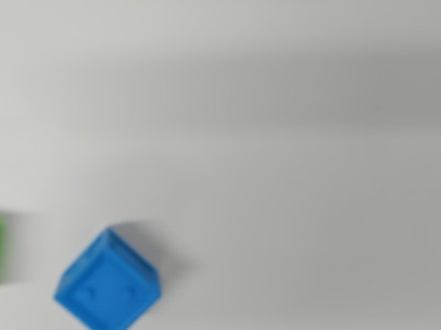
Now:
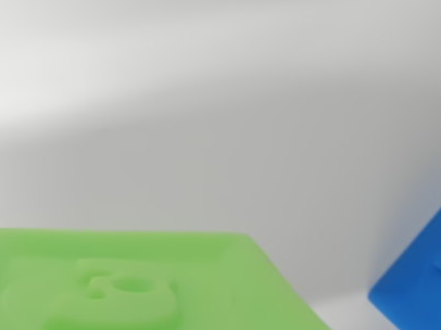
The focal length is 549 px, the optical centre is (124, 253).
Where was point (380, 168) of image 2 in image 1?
[66, 224]
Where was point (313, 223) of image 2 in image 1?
[39, 241]
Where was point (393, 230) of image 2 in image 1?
[71, 249]
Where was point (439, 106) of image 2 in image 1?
[88, 204]
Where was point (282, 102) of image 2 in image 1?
[28, 192]
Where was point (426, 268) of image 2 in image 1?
[74, 265]
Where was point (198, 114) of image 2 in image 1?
out of view
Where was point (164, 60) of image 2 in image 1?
out of view
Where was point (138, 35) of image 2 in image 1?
out of view
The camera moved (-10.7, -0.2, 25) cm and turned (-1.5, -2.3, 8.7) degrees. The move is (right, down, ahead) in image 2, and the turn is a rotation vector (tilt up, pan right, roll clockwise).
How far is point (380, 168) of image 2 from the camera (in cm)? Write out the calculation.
Match in image 1: (66, 224)
Lens distortion: small
With the camera's turn undone = (66, 224) rotated by (1.5, 2.3, -8.7) degrees = (83, 217)
Shift in x = 83 - 380 = -297 px
Pixels from centre = 83 - 124 = -41 px
Depth = (focal length * move right - pixels from centre * move ahead) / shift = (549 * (-10.7) - (-41) * 25) / (-297) = (-5874.3 - (-1025)) / (-297) = -4849.3 / (-297) = 16.3 cm
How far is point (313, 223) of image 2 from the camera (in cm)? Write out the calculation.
Match in image 1: (39, 241)
Lens distortion: small
With the camera's turn undone = (39, 241) rotated by (1.5, 2.3, -8.7) degrees = (59, 238)
Shift in x = 59 - 313 = -254 px
Pixels from centre = 59 - 124 = -65 px
Depth = (focal length * move right - pixels from centre * move ahead) / shift = (549 * (-10.7) - (-65) * 25) / (-254) = (-5874.3 - (-1625)) / (-254) = -4249.3 / (-254) = 16.7 cm
